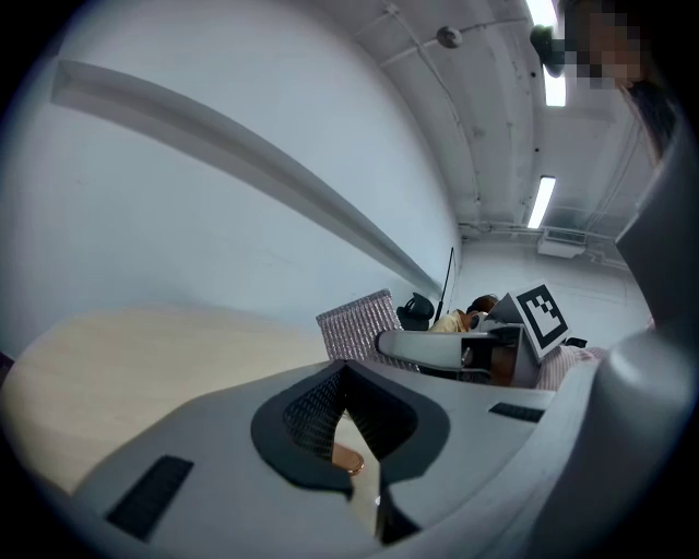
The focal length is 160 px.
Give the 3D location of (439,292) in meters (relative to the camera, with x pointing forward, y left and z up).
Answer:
(2.515, -1.497, -0.264)

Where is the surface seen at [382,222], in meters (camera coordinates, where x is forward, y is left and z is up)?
(1.138, -0.243, 0.389)

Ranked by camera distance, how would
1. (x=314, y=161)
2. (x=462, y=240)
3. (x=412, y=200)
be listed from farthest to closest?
1. (x=462, y=240)
2. (x=412, y=200)
3. (x=314, y=161)

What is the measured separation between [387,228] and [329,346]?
1.14 meters

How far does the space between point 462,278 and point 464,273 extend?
12.8cm

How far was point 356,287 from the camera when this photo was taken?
1.29 metres

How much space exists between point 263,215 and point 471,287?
3.63 m

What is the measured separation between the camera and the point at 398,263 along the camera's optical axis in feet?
5.40

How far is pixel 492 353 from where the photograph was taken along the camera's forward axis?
10.7 cm

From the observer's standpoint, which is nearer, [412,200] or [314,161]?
[314,161]

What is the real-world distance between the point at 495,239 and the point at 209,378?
4.36 meters

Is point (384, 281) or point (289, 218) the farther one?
point (384, 281)

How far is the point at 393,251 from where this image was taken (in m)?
1.48

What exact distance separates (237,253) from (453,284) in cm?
340.3

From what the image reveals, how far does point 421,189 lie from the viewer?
1527 mm

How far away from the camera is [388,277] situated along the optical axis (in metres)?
1.58

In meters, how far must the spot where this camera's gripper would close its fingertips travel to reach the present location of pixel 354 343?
0.06

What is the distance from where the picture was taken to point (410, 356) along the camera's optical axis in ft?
0.43

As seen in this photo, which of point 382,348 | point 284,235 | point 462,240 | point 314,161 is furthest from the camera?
point 462,240

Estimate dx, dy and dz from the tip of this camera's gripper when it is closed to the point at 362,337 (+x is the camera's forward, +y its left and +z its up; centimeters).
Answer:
(5.6, -0.6, -1.1)

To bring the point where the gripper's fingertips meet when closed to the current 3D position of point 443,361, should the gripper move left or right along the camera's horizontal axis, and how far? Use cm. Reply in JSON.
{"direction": "right", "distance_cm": 7.0}

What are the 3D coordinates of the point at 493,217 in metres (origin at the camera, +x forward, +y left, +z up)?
(2.424, -2.717, 1.103)

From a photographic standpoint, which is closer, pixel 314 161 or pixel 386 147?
pixel 314 161

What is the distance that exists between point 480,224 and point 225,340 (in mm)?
3804

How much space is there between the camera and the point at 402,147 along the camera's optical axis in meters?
1.22

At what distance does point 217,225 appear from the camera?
583 millimetres

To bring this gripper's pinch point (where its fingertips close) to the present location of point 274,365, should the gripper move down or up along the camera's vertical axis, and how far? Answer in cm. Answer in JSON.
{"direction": "down", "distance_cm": 18.9}
